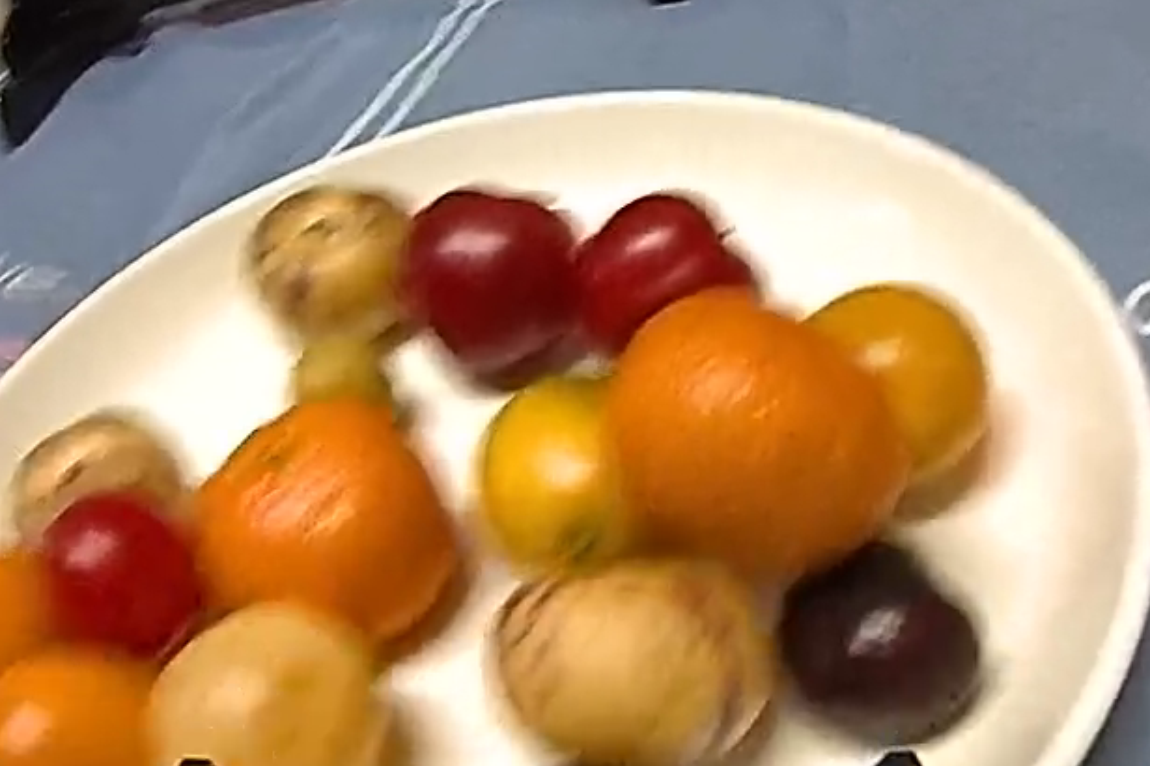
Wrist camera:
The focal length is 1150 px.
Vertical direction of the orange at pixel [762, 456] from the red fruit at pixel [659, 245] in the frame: down
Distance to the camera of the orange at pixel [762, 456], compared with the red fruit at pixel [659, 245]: closer.
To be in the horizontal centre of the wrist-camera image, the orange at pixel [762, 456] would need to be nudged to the left.
